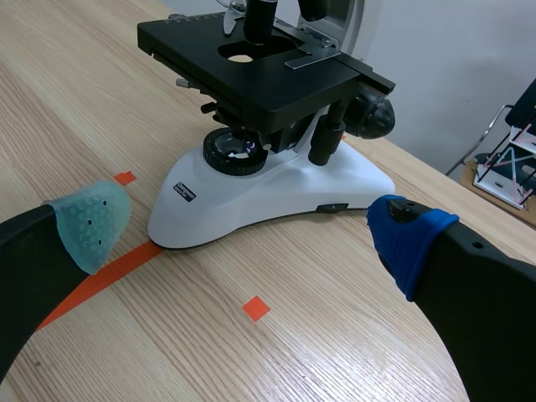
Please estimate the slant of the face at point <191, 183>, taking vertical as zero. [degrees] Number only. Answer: 65
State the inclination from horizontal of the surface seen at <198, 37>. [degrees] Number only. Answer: 1
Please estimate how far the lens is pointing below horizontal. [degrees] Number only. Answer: 45
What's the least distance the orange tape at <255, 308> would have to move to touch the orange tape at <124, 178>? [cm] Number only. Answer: 19.7
